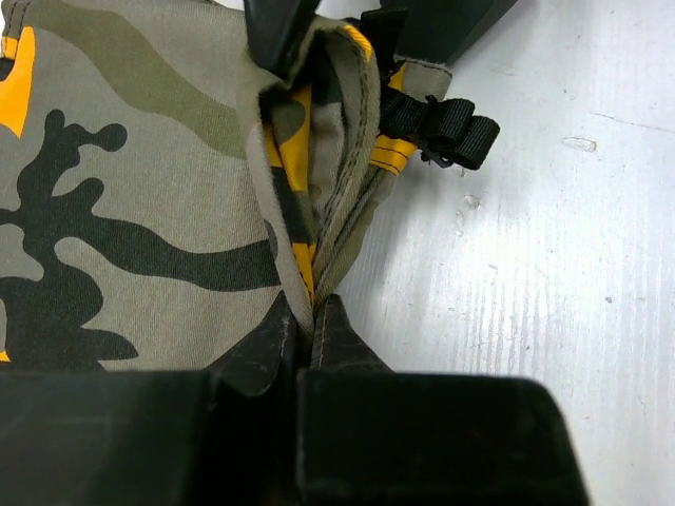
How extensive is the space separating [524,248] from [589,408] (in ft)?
0.22

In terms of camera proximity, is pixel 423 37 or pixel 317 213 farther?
pixel 423 37

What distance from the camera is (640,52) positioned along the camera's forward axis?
17.8 cm

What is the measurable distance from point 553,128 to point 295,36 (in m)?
0.13

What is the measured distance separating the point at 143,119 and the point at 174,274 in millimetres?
76

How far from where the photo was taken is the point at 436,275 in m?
0.18

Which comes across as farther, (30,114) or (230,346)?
(30,114)

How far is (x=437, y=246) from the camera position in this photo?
0.587ft

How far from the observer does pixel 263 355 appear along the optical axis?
0.289 ft

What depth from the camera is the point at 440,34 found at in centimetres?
17.2

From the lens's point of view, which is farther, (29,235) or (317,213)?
(29,235)

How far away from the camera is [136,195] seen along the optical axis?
0.19 m

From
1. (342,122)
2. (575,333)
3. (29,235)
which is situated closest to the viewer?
(342,122)

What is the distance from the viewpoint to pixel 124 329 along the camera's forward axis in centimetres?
18.3

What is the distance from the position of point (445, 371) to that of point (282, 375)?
11.9 centimetres

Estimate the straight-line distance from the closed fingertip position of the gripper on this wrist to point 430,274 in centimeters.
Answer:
5.7

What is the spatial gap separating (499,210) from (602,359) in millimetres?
72

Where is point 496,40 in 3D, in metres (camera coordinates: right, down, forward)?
(0.076, -0.099, 0.188)

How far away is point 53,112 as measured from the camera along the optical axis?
203 mm

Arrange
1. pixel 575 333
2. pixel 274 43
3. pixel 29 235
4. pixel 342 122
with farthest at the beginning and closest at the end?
pixel 29 235 → pixel 575 333 → pixel 342 122 → pixel 274 43

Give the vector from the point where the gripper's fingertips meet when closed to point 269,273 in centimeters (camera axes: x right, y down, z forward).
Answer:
(-2.0, -1.0, 2.5)

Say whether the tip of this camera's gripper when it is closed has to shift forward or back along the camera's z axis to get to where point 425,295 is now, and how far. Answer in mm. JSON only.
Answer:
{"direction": "forward", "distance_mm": 27}

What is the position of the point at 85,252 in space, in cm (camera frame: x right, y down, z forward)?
(-11.4, -0.2, 19.2)

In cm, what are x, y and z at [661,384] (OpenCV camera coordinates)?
(12.9, 5.0, 16.0)

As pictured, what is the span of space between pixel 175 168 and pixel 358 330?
110 millimetres

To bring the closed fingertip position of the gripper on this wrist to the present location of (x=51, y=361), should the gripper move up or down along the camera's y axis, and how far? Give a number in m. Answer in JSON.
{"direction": "down", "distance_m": 0.030}

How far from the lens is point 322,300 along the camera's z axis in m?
0.13
